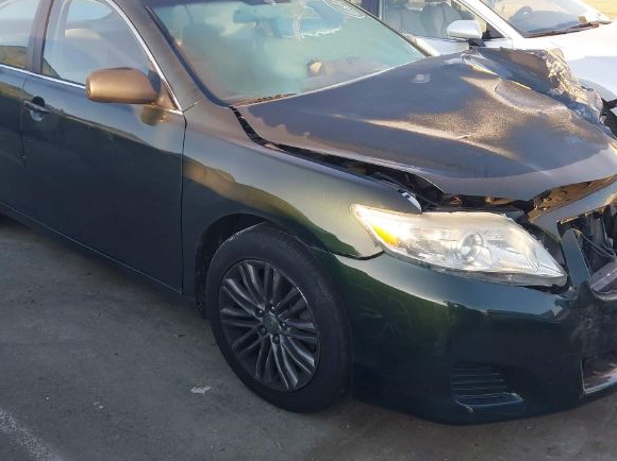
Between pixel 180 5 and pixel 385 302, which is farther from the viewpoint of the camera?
pixel 180 5

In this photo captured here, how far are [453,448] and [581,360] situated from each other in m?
0.59

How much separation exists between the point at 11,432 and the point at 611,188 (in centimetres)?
256

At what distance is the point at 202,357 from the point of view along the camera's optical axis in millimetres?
3428

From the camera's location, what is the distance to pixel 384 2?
6.05 meters

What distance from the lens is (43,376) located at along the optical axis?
326 centimetres

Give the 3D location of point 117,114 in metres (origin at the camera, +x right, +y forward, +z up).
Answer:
(-0.89, 3.36, 0.54)

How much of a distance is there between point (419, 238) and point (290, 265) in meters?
0.50

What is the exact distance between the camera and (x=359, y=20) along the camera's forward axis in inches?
161

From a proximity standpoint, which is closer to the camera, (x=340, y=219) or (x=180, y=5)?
(x=340, y=219)

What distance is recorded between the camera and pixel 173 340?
11.8ft

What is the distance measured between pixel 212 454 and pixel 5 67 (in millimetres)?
2591

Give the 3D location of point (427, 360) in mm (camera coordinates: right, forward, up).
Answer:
(400, 2492, -441)

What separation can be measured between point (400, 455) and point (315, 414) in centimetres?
39

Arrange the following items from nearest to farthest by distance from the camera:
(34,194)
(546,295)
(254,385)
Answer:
(546,295)
(254,385)
(34,194)

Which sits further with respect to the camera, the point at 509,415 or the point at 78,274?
the point at 78,274

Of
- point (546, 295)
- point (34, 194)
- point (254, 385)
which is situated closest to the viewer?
point (546, 295)

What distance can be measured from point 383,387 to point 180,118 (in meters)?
1.41

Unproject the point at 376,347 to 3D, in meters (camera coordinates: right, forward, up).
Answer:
(0.24, 2.57, -0.41)

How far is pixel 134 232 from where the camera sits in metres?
3.41

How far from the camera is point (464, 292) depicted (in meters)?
2.41

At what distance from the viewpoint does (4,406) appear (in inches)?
120

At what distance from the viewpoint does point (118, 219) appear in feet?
11.4
